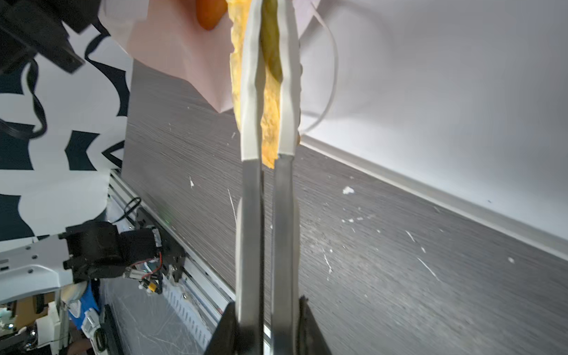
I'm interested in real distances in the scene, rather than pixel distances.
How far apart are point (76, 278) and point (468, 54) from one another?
53.0 cm

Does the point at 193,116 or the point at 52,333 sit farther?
the point at 52,333

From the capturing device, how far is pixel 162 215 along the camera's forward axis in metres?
0.464

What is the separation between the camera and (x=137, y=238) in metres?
0.420

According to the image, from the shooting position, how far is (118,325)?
0.591m

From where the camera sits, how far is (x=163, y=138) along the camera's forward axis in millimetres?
460

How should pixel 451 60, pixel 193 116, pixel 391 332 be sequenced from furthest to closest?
pixel 193 116, pixel 391 332, pixel 451 60

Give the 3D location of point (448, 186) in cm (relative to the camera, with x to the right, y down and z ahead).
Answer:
(12.8, 0.7, 19.4)

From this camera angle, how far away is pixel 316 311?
0.862ft

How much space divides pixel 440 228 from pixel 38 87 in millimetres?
750

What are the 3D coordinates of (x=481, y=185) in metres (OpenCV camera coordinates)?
(0.144, 0.006, 0.183)

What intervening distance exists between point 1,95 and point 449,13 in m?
0.743

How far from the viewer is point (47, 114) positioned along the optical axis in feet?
1.626

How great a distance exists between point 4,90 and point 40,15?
0.528 meters

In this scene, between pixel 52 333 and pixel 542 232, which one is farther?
pixel 52 333

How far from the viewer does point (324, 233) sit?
25.8 cm

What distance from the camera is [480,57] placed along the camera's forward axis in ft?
0.602

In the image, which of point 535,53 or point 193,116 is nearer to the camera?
point 535,53

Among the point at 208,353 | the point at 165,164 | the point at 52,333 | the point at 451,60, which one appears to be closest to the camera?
the point at 208,353

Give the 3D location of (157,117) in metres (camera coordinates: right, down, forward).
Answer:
(-0.269, -0.118, 0.475)

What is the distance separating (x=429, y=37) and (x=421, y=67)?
2.2 cm

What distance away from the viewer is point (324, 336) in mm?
257

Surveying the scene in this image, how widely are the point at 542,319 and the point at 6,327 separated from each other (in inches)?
60.52
